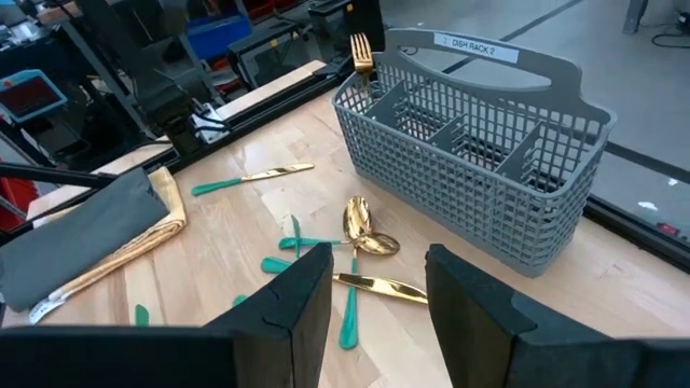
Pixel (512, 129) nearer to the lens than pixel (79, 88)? Yes.
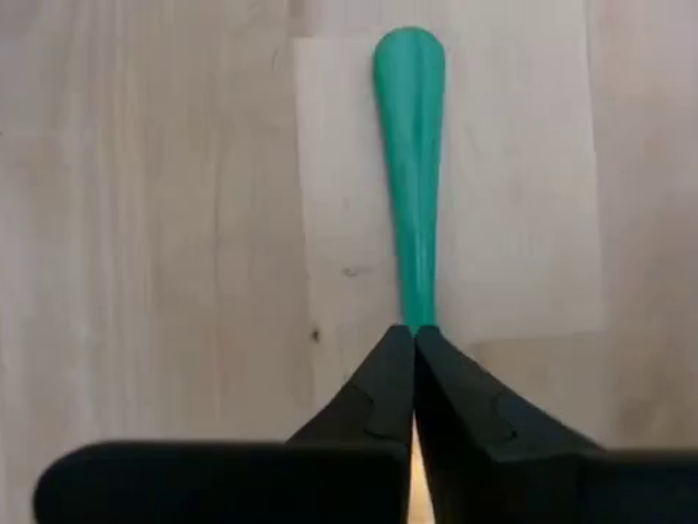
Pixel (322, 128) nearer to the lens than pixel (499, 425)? No.
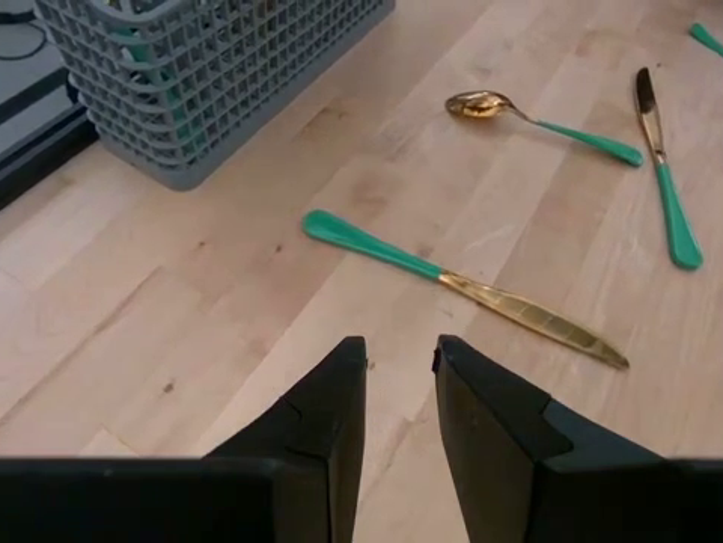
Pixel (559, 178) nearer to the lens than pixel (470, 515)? No.
